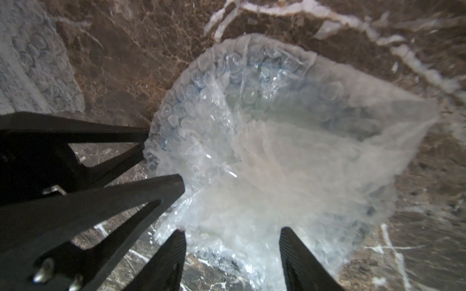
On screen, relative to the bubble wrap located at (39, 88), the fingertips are lower.
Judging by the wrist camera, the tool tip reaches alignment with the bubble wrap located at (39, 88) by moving up.
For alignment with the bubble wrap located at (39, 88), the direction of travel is left.
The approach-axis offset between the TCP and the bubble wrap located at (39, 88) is 3.8 inches.
